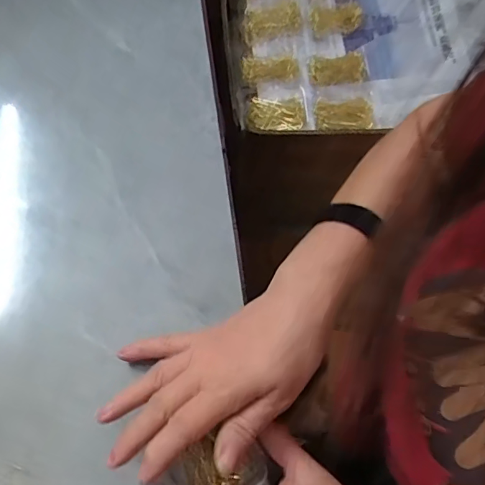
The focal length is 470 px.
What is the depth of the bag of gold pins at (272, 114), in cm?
57.1
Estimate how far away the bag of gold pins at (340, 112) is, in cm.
56.8
